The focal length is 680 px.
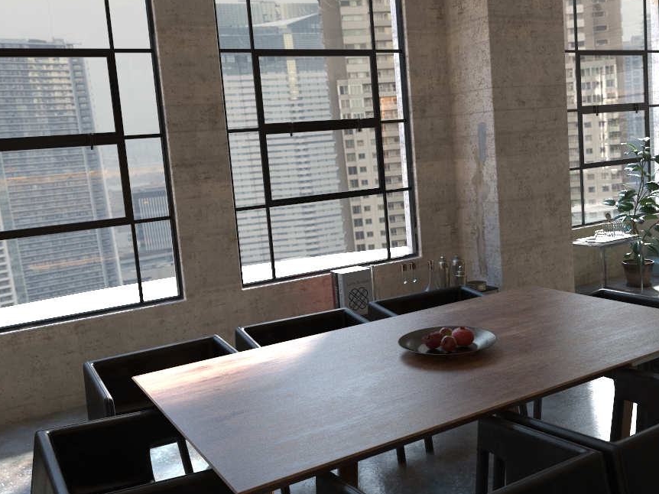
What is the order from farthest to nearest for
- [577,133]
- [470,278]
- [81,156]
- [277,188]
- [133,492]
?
[577,133] > [470,278] > [277,188] > [81,156] > [133,492]

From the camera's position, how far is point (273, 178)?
5.59 meters

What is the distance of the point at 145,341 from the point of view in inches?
202

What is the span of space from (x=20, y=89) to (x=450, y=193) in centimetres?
374

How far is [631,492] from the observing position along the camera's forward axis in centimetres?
201

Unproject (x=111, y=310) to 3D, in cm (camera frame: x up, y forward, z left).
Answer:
(-47, 504, 160)

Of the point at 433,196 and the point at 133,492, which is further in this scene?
the point at 433,196

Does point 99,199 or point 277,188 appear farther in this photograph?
point 277,188

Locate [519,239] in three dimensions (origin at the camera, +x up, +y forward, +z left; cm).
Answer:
(7, 610, -172)

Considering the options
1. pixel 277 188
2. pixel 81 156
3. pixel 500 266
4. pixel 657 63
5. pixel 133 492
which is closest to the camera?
pixel 133 492

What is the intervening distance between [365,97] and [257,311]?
6.85 feet

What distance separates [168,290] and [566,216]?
3.70m

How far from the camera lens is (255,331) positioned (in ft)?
12.6

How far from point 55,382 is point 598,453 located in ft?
13.0

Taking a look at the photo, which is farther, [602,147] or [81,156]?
[602,147]

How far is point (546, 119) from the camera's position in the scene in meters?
6.13

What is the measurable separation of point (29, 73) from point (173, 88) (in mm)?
977

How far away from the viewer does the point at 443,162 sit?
6.32 m

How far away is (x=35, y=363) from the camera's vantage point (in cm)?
478

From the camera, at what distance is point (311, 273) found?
581 cm

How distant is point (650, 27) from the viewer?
25.2 feet

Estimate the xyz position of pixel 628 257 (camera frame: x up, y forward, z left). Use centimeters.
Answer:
(-11, 729, -325)

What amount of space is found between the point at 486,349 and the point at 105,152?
3.25 m
